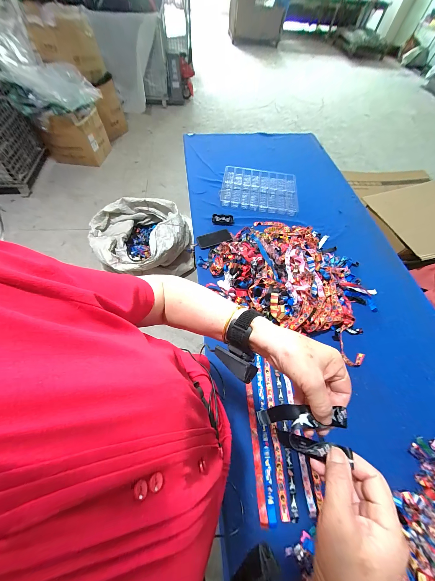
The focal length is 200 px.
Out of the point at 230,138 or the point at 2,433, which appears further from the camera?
the point at 230,138

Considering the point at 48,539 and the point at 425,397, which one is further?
the point at 425,397

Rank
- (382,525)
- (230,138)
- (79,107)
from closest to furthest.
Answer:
(382,525) → (230,138) → (79,107)

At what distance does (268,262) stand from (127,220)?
1310mm

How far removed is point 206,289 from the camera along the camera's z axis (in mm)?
356

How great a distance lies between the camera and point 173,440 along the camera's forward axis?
191 mm

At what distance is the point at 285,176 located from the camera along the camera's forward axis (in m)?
1.27

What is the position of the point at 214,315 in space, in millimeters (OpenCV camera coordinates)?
(-5, 39, 316)

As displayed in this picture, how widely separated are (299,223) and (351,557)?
1.16m

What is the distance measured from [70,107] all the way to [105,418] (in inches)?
106.15

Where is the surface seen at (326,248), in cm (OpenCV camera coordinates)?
(53.9, -20.8, 101.3)

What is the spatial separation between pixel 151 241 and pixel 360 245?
1246mm

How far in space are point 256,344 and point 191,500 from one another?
6.57 inches

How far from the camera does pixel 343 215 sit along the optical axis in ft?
3.93

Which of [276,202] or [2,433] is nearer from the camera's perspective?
[2,433]

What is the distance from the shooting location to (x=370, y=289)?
3.026 feet

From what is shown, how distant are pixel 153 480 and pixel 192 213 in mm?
1042

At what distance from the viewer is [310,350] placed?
247 mm

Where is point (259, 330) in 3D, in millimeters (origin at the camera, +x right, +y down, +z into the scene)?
(57, 54, 275)

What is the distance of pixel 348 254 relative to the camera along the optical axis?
1.00m

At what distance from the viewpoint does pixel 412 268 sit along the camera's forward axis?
4.590 ft

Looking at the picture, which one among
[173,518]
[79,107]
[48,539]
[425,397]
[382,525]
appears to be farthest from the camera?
[79,107]

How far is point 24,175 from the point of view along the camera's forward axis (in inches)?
73.02
